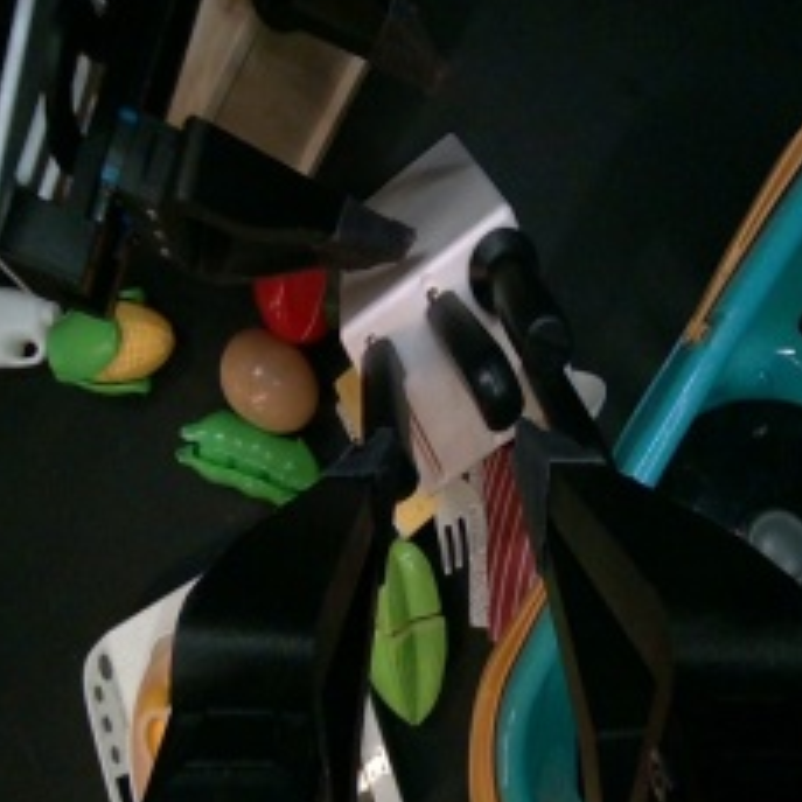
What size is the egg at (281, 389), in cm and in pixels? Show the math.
Actual size ≈ 5.2 cm
Endpoints: (224, 357), (312, 407)
Size in pixels = √((312 - 224)² + (407 - 357)²) = 101 px
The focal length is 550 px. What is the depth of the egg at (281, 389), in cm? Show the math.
Depth = focal length × actual size / size in pixels = 550 × 5.2 / 101 = 28.3 cm
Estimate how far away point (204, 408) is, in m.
0.335
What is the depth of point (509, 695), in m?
0.182
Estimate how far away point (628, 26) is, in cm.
28.9
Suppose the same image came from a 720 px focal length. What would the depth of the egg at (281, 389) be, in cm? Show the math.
Depth = focal length × actual size / size in pixels = 720 × 5.2 / 101 = 37.1 cm
